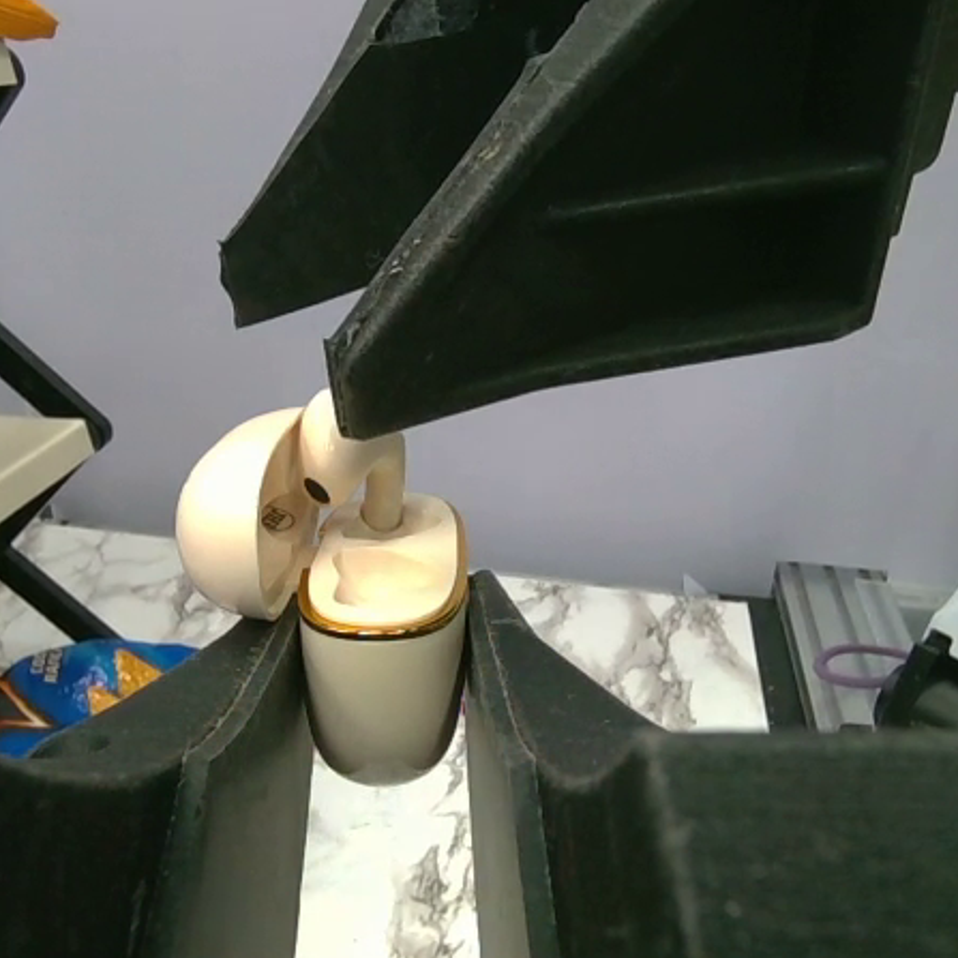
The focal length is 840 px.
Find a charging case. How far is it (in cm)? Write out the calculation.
Pixel: (382, 594)
Edges: (237, 430), (455, 724)
Size in the image = sqrt((455 - 237)^2 + (724 - 430)^2) = 366 px
Physical size: about 4.9 cm
Distance = focal length * physical size / size in the image = 840 * 4.9 / 366 = 11.2 cm
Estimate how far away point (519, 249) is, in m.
0.11
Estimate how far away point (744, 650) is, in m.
0.66
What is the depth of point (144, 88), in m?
0.68
